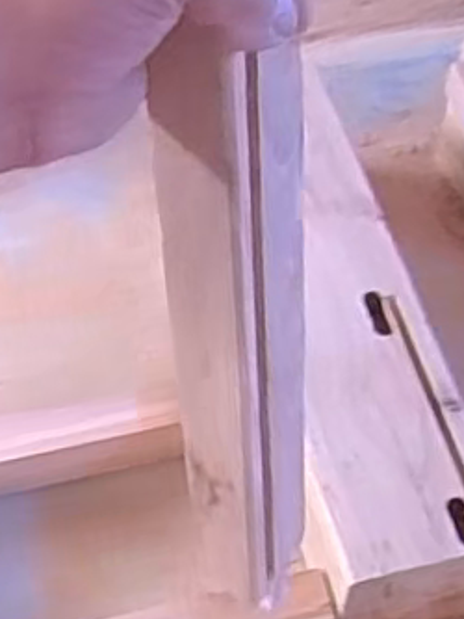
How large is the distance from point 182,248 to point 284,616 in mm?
338

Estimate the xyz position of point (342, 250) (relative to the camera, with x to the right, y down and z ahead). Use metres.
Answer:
(0.080, -0.043, 0.806)

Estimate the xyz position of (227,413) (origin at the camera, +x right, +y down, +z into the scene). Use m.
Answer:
(-0.002, 0.047, 0.490)

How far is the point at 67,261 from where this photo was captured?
3.117 feet

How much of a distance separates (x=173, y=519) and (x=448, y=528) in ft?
0.723

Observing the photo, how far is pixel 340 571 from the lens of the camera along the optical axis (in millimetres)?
665

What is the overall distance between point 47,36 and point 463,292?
26.64 inches

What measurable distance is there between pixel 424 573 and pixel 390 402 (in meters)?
0.123

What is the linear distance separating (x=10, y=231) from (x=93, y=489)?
0.267m

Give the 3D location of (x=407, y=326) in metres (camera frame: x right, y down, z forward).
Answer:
(0.124, 0.012, 0.777)

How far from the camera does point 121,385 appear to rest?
0.813m

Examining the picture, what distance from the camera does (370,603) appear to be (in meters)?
0.700

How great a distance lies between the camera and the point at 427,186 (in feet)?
3.323

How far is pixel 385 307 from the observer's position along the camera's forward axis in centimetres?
78.2

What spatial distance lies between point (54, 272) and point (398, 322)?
1.048 ft

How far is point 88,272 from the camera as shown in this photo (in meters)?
0.943

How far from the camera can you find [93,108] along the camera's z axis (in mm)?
352

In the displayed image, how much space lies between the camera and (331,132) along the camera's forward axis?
2.815 ft
